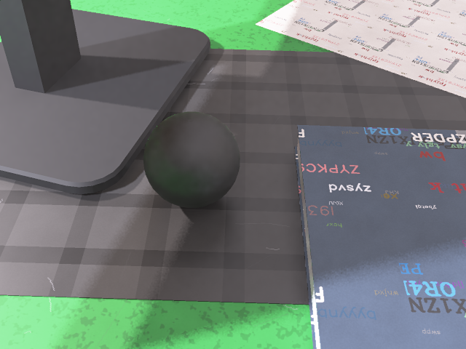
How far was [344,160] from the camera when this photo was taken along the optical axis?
1.092 feet

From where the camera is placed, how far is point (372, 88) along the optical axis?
432mm

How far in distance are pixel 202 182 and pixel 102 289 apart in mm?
77

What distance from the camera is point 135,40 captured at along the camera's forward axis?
1.519ft

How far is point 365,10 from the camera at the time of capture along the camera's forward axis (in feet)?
1.773

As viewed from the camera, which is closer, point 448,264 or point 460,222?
point 448,264

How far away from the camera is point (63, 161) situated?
34.1cm

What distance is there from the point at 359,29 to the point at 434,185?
24.0 cm

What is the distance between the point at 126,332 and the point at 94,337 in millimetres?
15

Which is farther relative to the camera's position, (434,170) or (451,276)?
(434,170)

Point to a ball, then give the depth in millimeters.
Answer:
(191,159), 288 millimeters

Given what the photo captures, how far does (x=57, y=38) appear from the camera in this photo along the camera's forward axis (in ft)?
1.309

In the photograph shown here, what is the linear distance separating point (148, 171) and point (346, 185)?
0.116 m

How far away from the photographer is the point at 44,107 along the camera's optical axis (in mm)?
385

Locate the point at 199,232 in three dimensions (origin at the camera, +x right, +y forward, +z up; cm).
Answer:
(-1.9, 31.2, -3.4)

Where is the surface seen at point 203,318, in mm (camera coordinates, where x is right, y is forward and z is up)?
(-15, 269, -72)

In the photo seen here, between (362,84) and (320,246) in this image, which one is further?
(362,84)

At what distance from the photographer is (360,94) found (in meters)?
0.425
